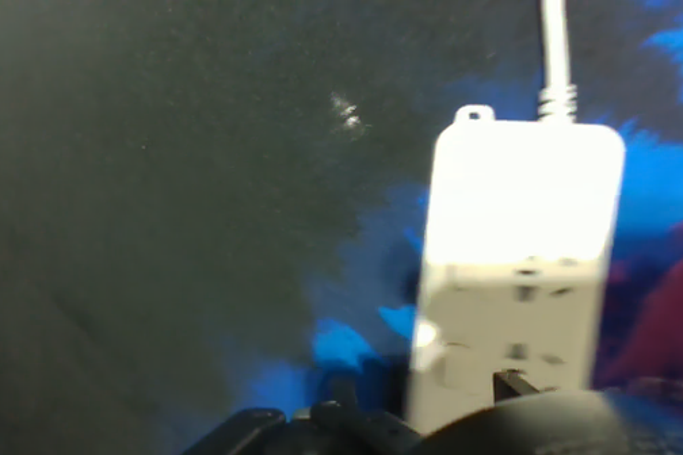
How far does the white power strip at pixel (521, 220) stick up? about 1.7cm
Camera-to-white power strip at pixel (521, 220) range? about 26.6cm
